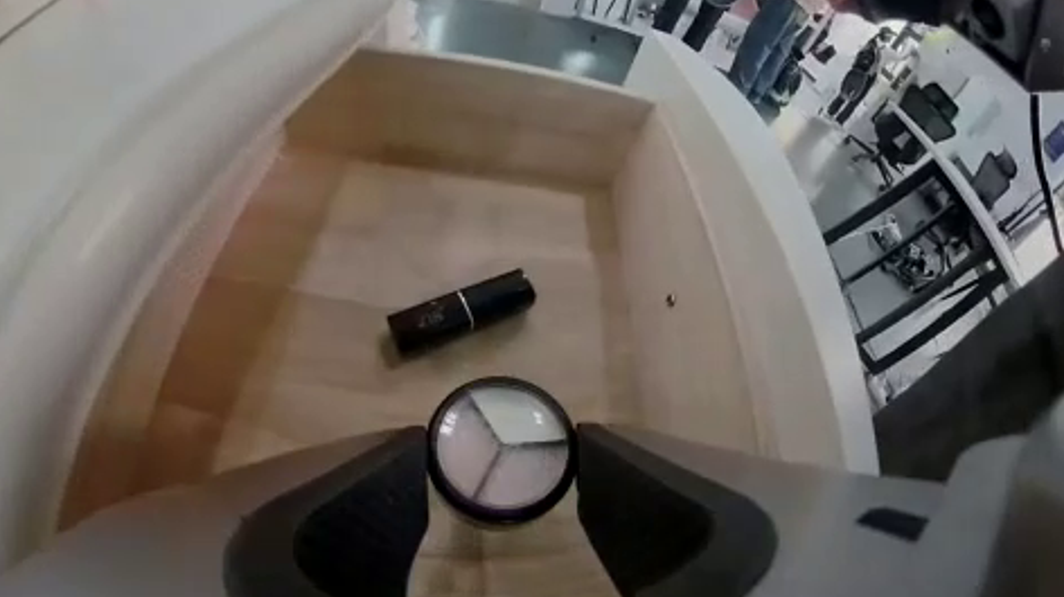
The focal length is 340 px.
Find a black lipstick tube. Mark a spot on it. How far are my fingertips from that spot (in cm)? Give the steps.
Where the fingertips would meet: pixel (526, 419), depth ≈ 11.0 cm
Black lipstick tube: pixel (458, 312), depth ≈ 16.0 cm
Forward = object depth - fingertip depth = 16.0 - 11.0 = 5.0 cm
Right of the fingertips ≈ -2.9 cm
Down from the fingertips ≈ -3.0 cm
Distance = √(forward² + right² + down²) = √(5.0² + (-2.9)² + (-3.0)²) = 6.5 cm
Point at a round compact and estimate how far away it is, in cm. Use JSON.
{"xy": [501, 447], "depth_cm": 9.5}
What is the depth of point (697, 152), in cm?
15.1
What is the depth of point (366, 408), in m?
0.14
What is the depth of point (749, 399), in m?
0.10
